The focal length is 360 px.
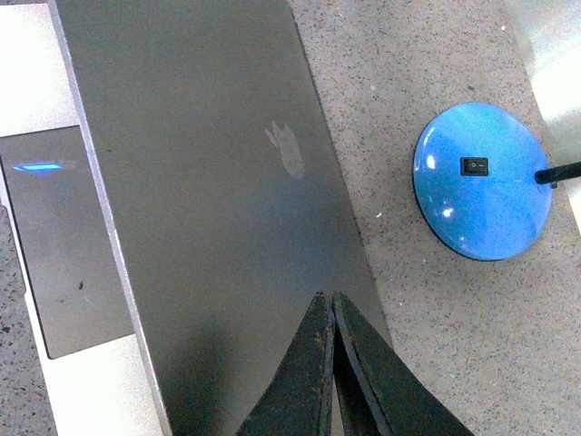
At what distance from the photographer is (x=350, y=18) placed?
30.7cm

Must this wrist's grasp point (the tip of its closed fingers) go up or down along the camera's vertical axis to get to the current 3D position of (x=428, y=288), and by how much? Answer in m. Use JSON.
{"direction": "down", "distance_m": 0.031}

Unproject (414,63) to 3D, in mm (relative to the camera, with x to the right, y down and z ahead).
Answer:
(110, -142, 320)

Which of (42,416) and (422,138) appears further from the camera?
(422,138)

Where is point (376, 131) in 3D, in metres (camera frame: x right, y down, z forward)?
(0.070, -0.075, 0.297)

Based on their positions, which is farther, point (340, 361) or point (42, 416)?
point (42, 416)

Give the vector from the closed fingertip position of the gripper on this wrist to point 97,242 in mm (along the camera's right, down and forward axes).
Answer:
(-128, -10, 123)

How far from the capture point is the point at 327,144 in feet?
0.890

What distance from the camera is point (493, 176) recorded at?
0.960 feet

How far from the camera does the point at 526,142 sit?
0.316 m

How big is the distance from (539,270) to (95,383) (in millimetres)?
364

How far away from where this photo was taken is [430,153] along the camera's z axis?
295 mm

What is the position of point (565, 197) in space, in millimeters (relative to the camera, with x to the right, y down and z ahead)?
(268, -24, 350)

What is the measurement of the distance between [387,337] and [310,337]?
20.8 centimetres

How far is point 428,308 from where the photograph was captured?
287mm

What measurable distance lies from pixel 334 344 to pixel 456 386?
0.257 m

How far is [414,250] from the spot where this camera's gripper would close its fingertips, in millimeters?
211

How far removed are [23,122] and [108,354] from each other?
0.501ft

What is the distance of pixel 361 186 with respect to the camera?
28.6 centimetres

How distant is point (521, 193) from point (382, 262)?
13.6 cm

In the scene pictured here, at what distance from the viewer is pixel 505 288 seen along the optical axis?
31.2 cm

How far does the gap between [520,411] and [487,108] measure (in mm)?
259

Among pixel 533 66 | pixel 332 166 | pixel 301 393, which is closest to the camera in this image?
pixel 301 393

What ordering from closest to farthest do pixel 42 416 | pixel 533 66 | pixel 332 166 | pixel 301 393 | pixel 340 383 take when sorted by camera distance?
1. pixel 301 393
2. pixel 340 383
3. pixel 42 416
4. pixel 332 166
5. pixel 533 66

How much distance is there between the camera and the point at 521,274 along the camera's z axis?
1.048 ft

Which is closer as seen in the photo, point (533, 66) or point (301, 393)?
point (301, 393)

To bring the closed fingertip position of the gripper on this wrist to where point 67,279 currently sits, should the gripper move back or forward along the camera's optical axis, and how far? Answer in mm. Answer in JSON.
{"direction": "forward", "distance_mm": 116}
